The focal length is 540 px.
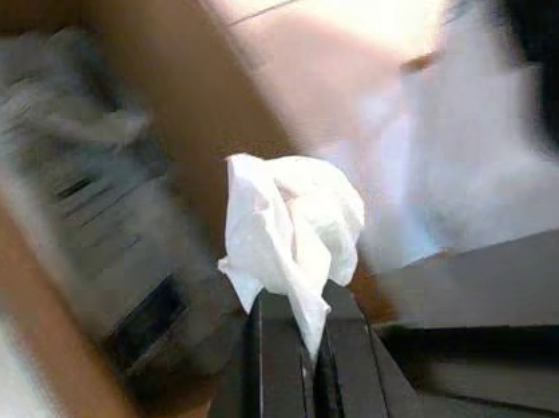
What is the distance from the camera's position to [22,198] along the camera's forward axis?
0.52 metres

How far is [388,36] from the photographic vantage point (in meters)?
0.91

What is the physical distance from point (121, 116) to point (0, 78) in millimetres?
133

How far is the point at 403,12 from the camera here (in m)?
0.93

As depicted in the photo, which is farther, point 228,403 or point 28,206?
point 28,206

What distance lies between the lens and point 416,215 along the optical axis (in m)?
0.84

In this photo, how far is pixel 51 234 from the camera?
1.751ft

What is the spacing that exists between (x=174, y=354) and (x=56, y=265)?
0.496ft

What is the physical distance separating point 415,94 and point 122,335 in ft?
1.96

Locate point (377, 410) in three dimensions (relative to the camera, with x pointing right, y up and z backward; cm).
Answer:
(1.3, -2.7, -7.2)

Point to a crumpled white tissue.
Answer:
(293, 222)

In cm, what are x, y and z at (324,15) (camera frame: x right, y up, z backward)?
(7.1, 31.1, -89.1)

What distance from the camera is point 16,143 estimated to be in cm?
52.1

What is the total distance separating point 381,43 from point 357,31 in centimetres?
4.4

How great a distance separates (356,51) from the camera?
2.913ft

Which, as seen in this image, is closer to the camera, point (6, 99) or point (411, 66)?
point (6, 99)

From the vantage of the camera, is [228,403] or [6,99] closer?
[228,403]

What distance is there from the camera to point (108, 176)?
23.38 inches
